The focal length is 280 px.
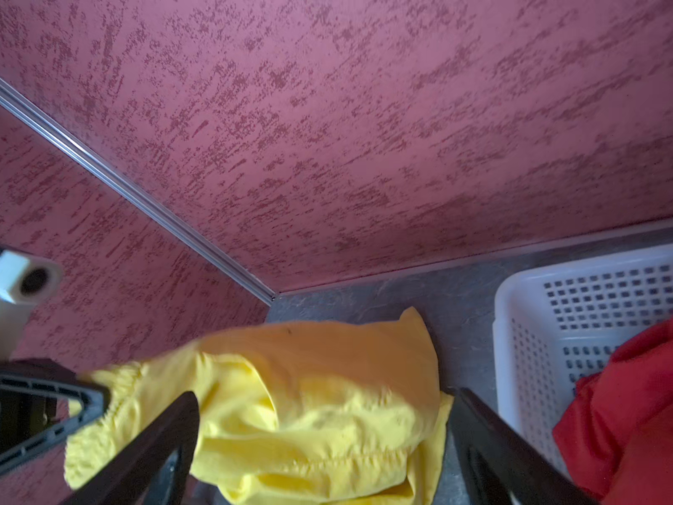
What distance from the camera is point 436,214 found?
0.515 meters

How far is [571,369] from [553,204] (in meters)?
0.217

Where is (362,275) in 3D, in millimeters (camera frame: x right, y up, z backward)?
(66, -55, -744)

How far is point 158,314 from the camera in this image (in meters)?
0.726

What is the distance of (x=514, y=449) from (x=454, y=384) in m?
0.423

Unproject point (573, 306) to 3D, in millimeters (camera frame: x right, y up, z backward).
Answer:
(283, -60, -357)

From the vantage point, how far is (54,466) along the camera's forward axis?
542mm

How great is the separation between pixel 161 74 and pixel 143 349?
59.4 centimetres

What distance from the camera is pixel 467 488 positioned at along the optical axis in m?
0.089

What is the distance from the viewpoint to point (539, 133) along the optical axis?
0.369 meters

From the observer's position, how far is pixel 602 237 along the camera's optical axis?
434 mm

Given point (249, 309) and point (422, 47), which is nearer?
point (422, 47)

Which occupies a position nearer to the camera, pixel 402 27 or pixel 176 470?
pixel 176 470

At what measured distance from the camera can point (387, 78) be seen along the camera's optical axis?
14.15 inches

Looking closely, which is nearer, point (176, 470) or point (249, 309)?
point (176, 470)

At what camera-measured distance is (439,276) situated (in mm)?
575

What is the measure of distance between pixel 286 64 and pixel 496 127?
288 mm

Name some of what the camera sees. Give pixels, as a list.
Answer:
- red shorts [656,394]
- yellow shorts [316,371]
